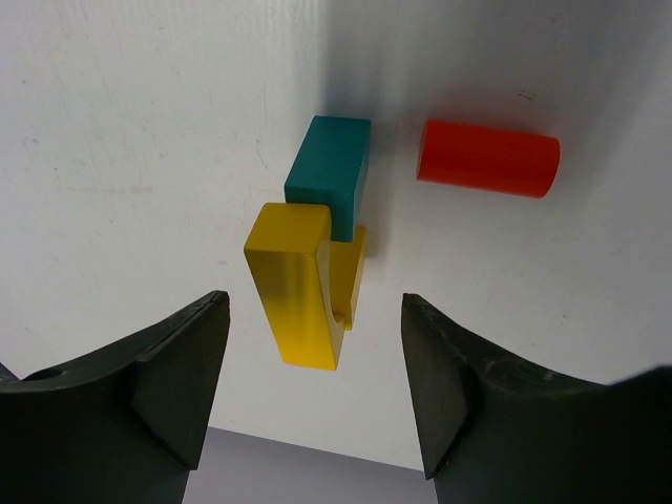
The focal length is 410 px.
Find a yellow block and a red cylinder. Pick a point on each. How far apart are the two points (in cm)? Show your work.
Yellow block: pixel (288, 246), depth: about 13.4 cm
Red cylinder: pixel (463, 154), depth: about 15.6 cm
Gap across the image: about 7.4 cm
Depth gap = 15.6 - 13.4 = 2.2 cm
Distance = sqrt(gap across the image^2 + depth gap^2) = sqrt(7.4^2 + 2.2^2) = 7.7 cm
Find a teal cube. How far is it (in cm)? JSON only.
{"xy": [328, 175], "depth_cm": 14.9}
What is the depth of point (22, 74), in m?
0.189
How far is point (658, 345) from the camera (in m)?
0.244
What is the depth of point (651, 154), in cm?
16.3
